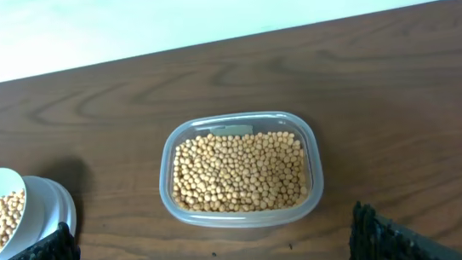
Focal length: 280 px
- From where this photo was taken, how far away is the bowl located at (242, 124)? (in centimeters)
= 30.9
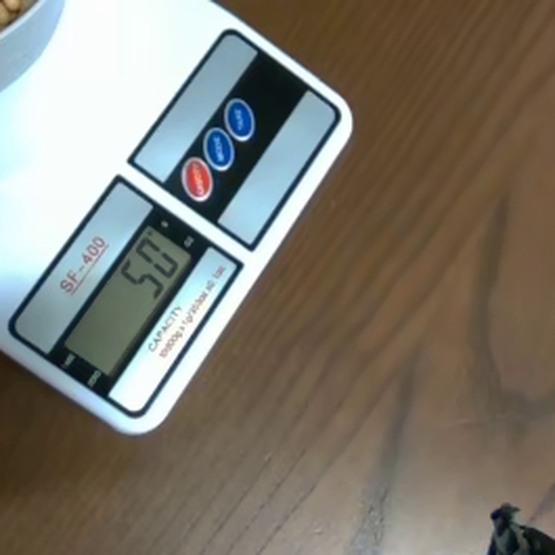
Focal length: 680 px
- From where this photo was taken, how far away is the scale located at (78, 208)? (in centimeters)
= 23.6
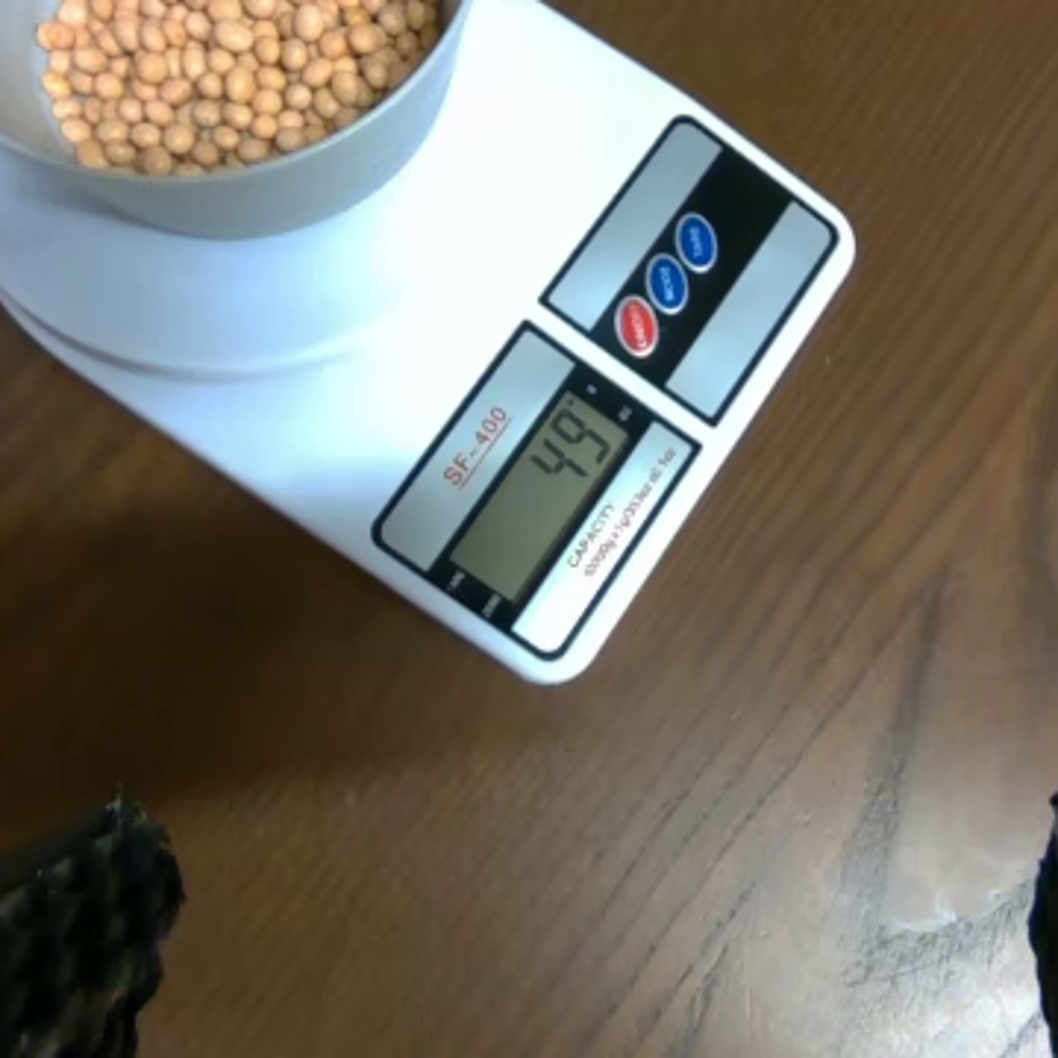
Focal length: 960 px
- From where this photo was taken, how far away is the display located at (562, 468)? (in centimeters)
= 23.7
